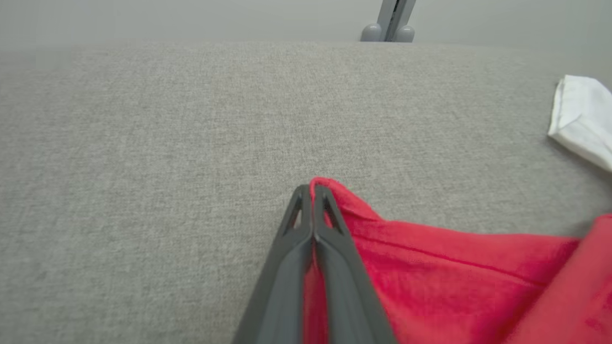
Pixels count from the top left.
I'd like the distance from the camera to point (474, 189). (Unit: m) 0.138m
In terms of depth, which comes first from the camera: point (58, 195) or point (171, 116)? Point (58, 195)
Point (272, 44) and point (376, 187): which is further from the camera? Point (272, 44)
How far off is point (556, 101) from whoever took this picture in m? 0.201m
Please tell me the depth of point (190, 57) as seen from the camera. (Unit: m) 0.207m
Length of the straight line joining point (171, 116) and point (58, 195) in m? 0.067m
